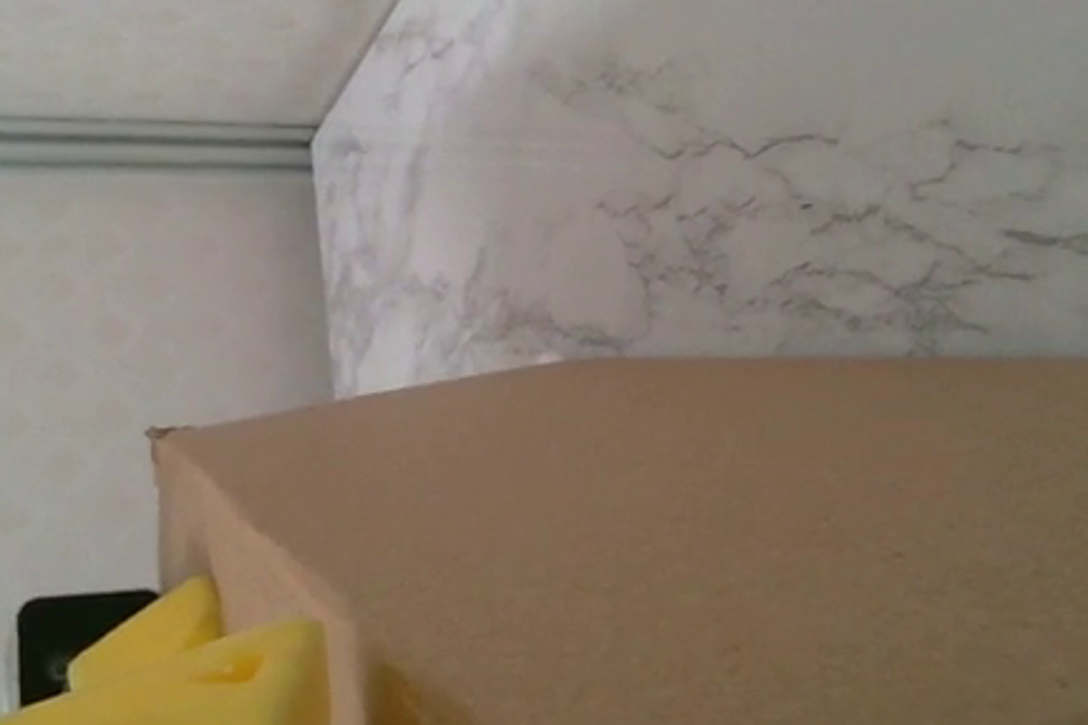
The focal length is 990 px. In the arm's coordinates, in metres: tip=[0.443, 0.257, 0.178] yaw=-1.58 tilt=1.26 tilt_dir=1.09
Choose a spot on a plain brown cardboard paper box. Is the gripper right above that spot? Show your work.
Plain brown cardboard paper box: at (776, 620)
Where the gripper would land: (433, 670)
Offset right in the image ≈ 0.015 m
Offset up in the image ≈ 0.006 m
Image right, in the arm's axes = (cos(yaw), sin(yaw)) = (cos(-1.58), sin(-1.58)) = (-0.009, -1.000)
Image up, in the arm's axes = (-sin(yaw), cos(yaw)) = (1.000, -0.009)
Move = offset right × image right + offset up × image up = 0.015 × (-0.009, -1.000) + 0.006 × (1.000, -0.009) = (0.006, -0.015) m
Goal = tip + move = (0.443, 0.257) + (0.006, -0.015) = (0.449, 0.242) m
Distance to move = √(0.006² + (-0.015)²) = 0.016 m
Lined up (within 0.02 m)? 0.016 < 0.02, so yes
